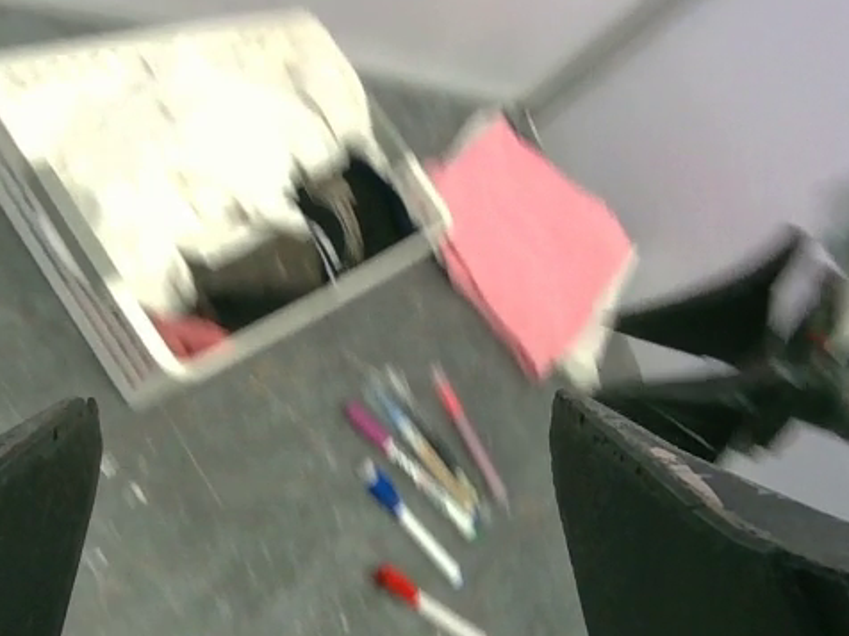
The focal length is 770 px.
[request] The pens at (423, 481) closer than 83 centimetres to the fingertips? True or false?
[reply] True.
